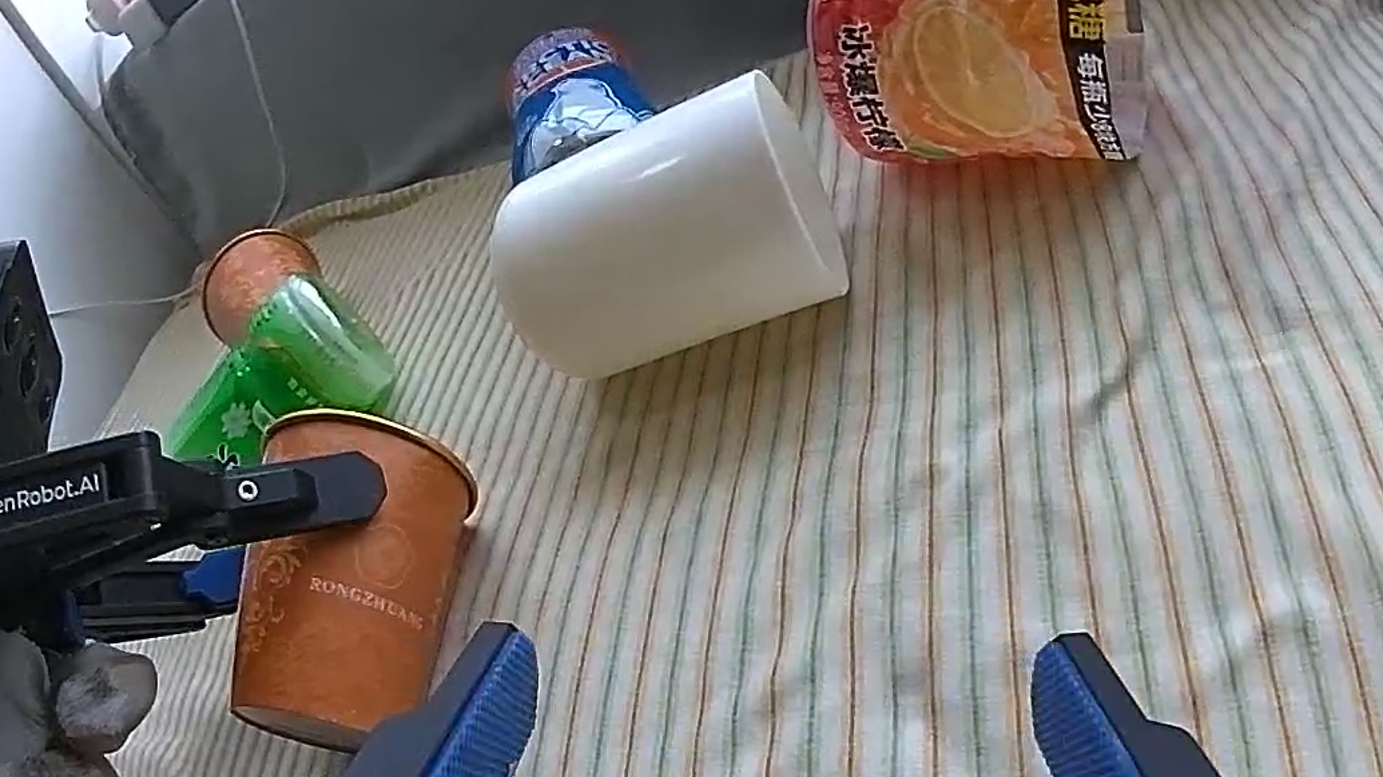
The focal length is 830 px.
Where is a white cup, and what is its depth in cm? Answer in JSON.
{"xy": [679, 231], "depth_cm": 22.0}
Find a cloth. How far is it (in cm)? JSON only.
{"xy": [1295, 406], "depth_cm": 17.2}
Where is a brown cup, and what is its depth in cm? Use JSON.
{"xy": [338, 610], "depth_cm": 18.7}
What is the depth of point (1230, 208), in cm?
21.6
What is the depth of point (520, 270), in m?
0.233
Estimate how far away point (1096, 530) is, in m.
0.177
